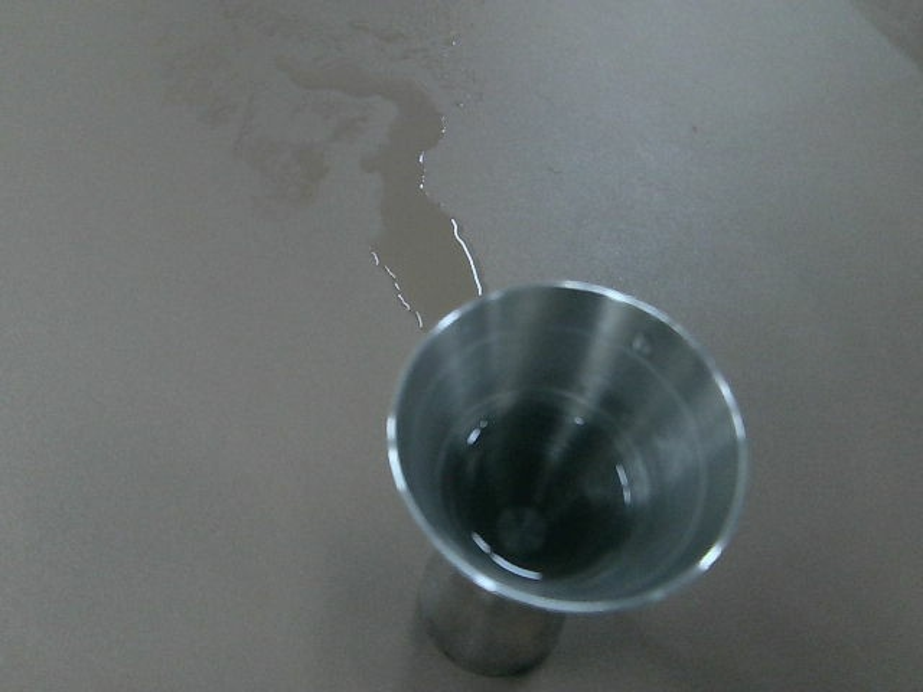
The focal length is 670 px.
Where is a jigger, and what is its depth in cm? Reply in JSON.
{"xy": [568, 443], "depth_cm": 11.8}
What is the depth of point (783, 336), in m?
0.24
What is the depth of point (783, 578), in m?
0.20
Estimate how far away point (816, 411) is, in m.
0.22
